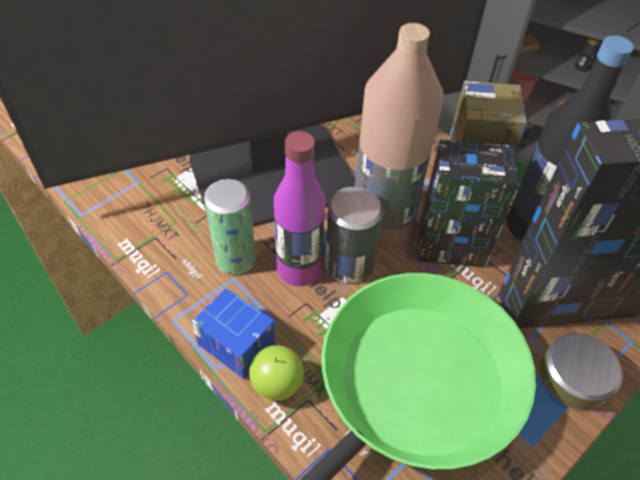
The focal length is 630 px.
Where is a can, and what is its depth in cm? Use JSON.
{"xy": [231, 226], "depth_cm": 74.4}
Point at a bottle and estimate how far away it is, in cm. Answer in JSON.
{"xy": [399, 133], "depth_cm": 69.4}
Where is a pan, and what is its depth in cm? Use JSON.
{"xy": [424, 374], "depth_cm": 74.6}
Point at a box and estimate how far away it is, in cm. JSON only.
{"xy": [466, 202], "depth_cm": 74.6}
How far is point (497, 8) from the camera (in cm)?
177.9
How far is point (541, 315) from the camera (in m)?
0.77
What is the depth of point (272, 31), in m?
0.74
